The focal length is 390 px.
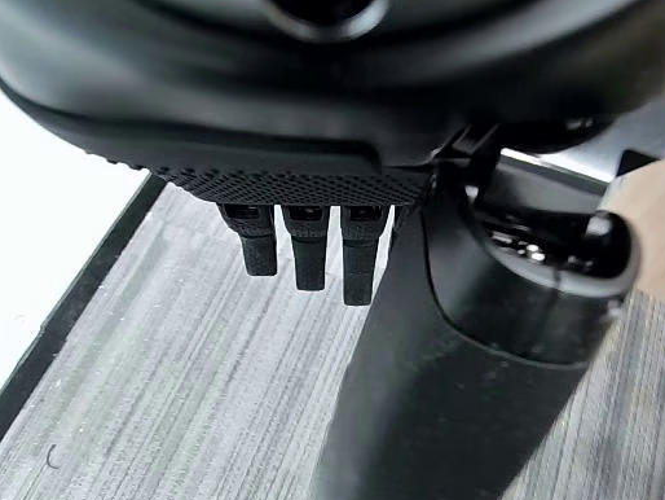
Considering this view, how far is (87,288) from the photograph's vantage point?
0.690 metres

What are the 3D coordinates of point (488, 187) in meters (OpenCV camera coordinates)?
(0.027, -0.011, 0.068)

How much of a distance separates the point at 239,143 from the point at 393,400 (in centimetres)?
5.8

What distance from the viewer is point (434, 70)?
0.167ft

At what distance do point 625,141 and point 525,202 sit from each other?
0.017m

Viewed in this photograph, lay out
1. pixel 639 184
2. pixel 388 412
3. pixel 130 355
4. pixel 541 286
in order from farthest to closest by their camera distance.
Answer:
1. pixel 130 355
2. pixel 639 184
3. pixel 388 412
4. pixel 541 286

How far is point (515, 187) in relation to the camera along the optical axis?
6.7 centimetres

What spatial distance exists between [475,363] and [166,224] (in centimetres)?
75.6

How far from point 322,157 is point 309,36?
0.059ft

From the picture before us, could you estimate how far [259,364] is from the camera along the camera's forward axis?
0.599 metres

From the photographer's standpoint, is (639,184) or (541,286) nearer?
(541,286)

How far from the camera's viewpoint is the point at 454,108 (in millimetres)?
56

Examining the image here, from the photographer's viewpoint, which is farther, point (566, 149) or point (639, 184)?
point (639, 184)

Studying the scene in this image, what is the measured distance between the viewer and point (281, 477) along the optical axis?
52.4cm

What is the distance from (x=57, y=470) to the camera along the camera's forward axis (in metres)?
0.571

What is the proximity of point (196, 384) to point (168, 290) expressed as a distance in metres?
0.173

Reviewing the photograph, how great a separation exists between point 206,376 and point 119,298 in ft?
0.723

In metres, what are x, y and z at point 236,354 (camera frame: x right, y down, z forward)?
(-0.152, 0.165, 0.612)

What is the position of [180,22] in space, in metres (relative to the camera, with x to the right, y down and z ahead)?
(-0.018, -0.026, 0.048)

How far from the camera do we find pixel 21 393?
24.55 inches

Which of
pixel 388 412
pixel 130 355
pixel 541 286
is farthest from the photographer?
pixel 130 355

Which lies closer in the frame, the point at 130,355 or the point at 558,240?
the point at 558,240

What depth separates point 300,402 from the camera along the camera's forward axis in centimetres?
56.4
